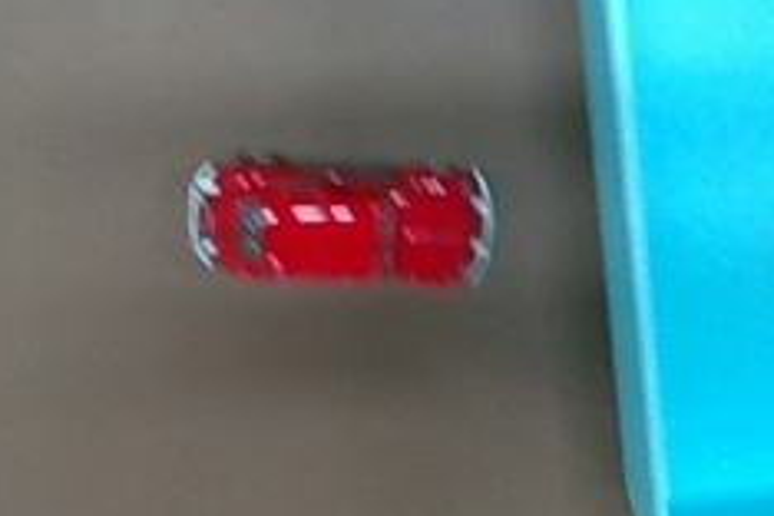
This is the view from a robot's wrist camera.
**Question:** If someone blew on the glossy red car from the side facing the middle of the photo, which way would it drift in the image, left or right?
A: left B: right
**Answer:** A

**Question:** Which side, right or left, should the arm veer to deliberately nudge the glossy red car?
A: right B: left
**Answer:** B

